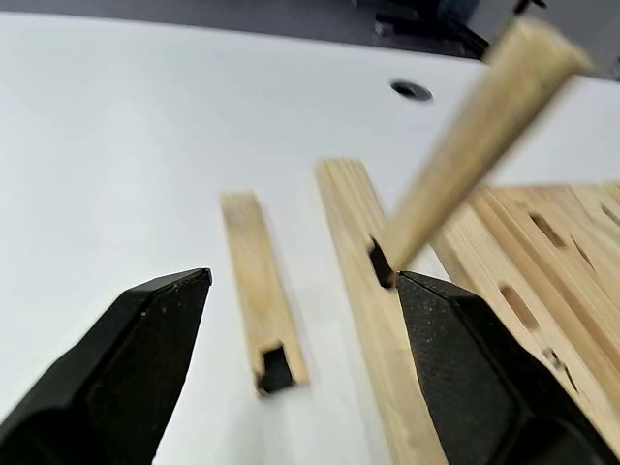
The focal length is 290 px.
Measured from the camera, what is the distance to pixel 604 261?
219mm

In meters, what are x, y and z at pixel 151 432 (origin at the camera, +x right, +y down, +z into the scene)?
(-0.036, 0.040, 0.066)

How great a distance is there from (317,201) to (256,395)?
0.490 feet

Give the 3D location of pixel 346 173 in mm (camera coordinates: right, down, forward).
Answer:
(31, -68, 248)

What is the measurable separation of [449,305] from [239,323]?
0.123m

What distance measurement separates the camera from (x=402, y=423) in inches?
5.63

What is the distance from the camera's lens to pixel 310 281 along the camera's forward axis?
18.9cm

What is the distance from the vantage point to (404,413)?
0.478ft

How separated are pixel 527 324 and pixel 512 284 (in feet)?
0.088

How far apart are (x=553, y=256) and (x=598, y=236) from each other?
0.062m

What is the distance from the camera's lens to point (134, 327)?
6.0cm

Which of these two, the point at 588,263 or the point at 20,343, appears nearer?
the point at 20,343

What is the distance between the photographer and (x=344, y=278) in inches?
7.63

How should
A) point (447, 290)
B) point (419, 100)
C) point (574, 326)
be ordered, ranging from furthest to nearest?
point (419, 100)
point (574, 326)
point (447, 290)

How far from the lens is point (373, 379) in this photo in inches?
6.19

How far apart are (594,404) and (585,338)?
38mm

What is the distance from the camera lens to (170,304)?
0.073 m

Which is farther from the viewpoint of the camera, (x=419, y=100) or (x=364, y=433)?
(x=419, y=100)

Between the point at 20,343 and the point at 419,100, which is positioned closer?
the point at 20,343

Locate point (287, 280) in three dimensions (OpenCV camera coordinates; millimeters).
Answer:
(-15, 17, 186)

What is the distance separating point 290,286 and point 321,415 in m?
0.073

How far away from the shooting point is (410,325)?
0.091 m

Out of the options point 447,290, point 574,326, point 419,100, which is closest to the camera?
point 447,290
